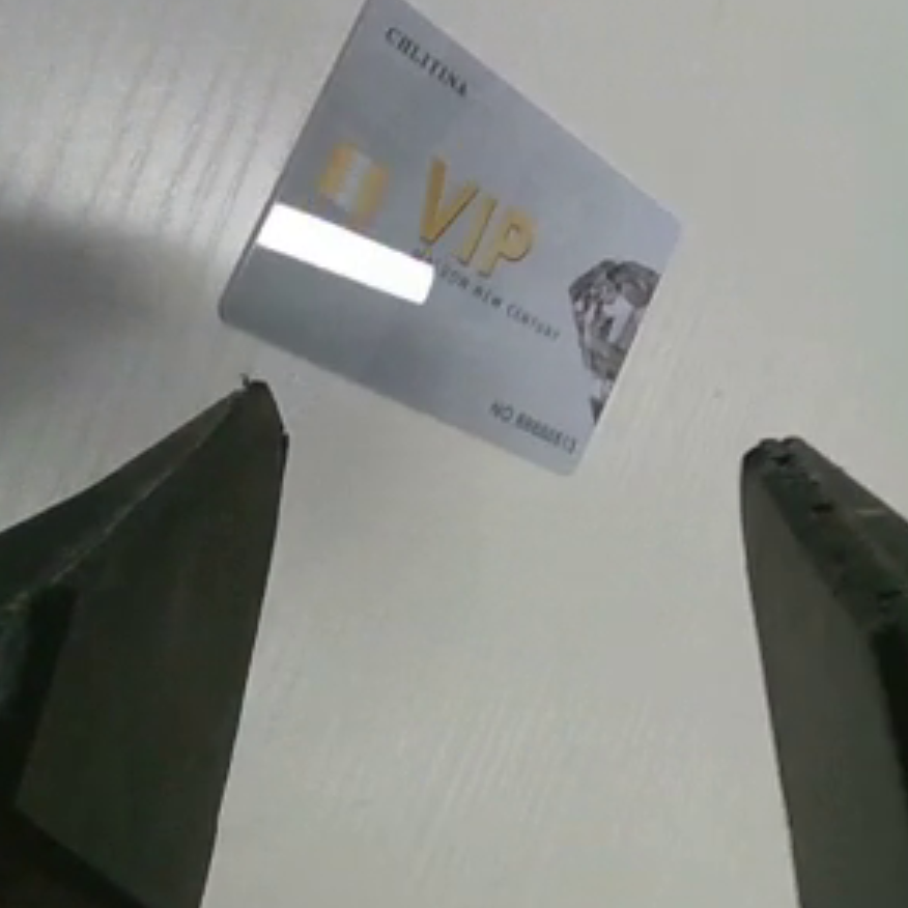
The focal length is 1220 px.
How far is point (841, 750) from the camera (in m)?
0.103
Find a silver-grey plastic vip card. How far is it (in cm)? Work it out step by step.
Pixel: (449, 253)
Edges: (392, 397), (530, 108)
Apparent span = √((530 - 392)² + (397 - 108)²) = 320 px
True span ≈ 5.3 cm
Distance = focal length × true span / apparent span = 1220 × 5.3 / 320 = 20.2 cm
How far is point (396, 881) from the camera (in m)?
0.222
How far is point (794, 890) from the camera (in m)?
0.341
